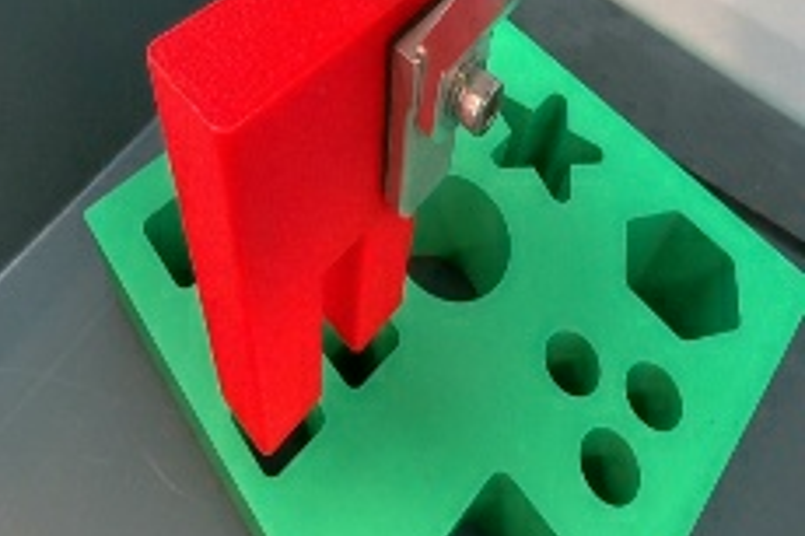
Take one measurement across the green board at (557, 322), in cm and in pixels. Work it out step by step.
Real size ≈ 23.7 cm
Edges: (244, 501), (737, 221)
Apparent size = sqrt((737 - 244)^2 + (501 - 221)^2) = 567 px
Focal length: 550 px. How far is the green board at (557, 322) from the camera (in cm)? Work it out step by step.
Depth = focal length * real size / apparent size = 550 * 23.7 / 567 = 23.0 cm
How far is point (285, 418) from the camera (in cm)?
17.2
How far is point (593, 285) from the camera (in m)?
0.231
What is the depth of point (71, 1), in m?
0.274
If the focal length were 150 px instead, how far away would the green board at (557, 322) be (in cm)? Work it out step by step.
Depth = focal length * real size / apparent size = 150 * 23.7 / 567 = 6.3 cm
